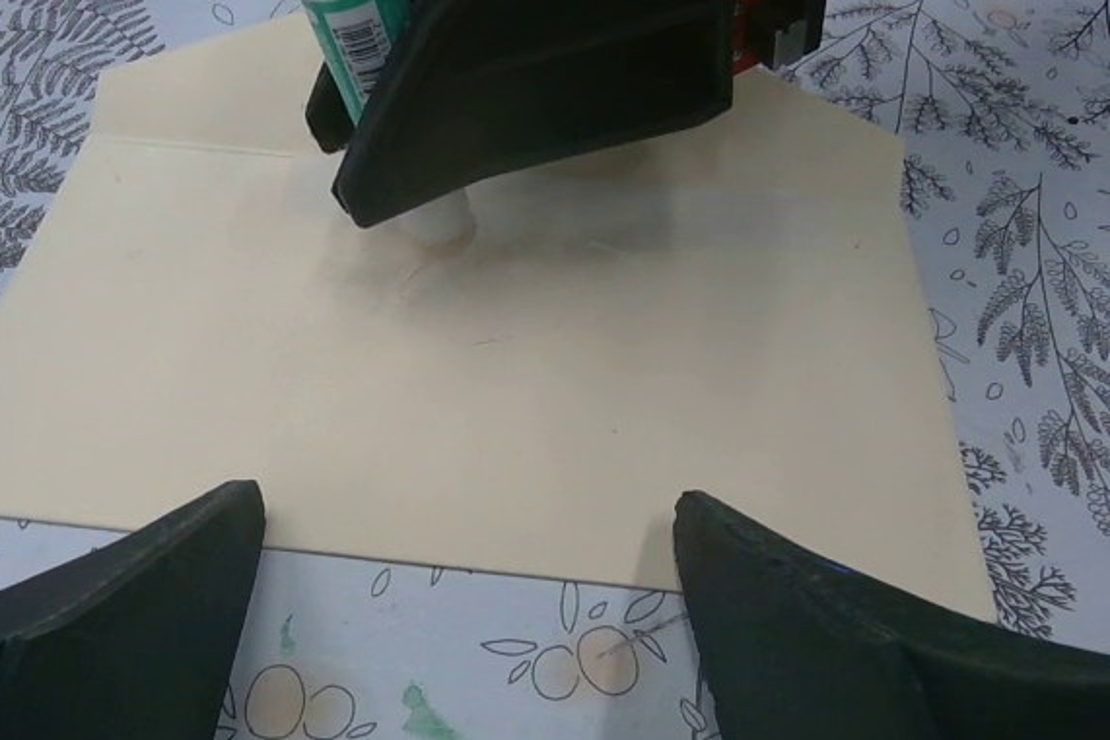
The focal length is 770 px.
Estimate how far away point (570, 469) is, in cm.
16.0
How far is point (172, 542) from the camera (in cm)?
10.8
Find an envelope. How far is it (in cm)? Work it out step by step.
Position in the image: (671, 315)
Edges: (28, 254), (936, 358)
Apparent span = √((936 − 28)² + (358 − 254)²) = 914 px
Actual span ≈ 22.1 cm
Depth = focal length × actual span ÷ apparent span = 770 × 22.1 ÷ 914 = 18.6 cm
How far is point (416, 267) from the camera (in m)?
0.19
